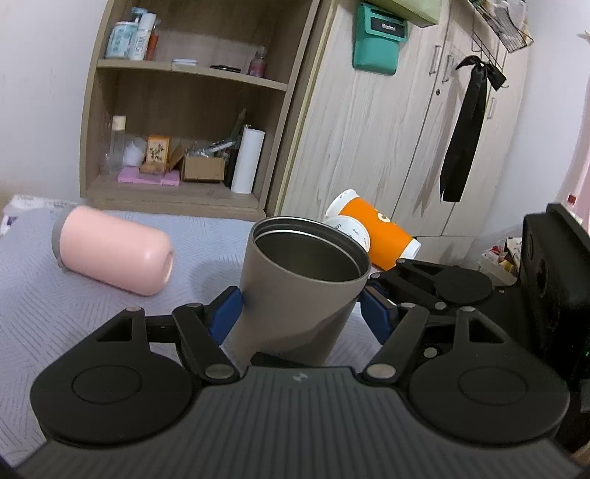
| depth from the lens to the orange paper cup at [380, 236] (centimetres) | 36.7 |
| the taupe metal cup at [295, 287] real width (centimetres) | 6.4 |
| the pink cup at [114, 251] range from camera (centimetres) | 19.0 |
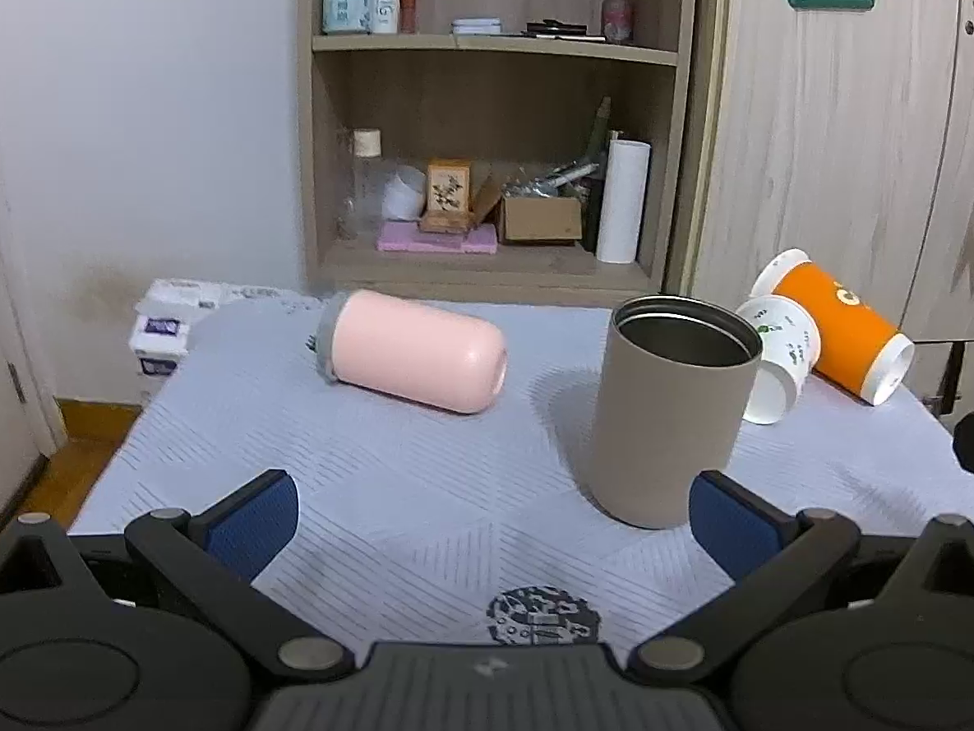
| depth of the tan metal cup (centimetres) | 26.3 |
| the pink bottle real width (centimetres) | 6.2 |
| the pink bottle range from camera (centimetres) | 37.4 |
